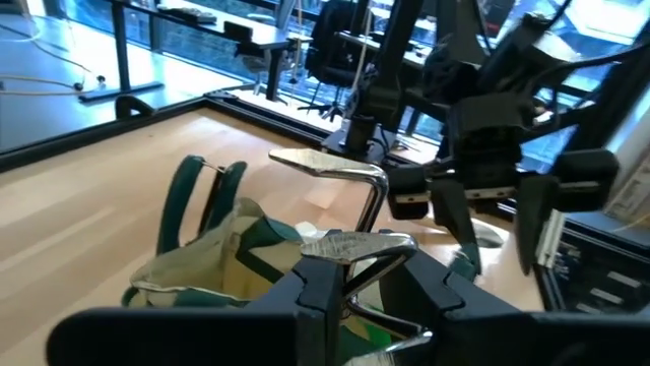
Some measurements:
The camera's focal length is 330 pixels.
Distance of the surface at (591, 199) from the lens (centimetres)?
It's 28.4 centimetres away.
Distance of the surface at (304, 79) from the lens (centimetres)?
It's 303.4 centimetres away.
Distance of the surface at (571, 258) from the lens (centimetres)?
It's 60.5 centimetres away.
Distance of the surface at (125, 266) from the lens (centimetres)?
It's 35.0 centimetres away.
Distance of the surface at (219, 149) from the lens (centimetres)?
It's 61.0 centimetres away.
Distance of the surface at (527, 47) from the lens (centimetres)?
It's 29.0 centimetres away.
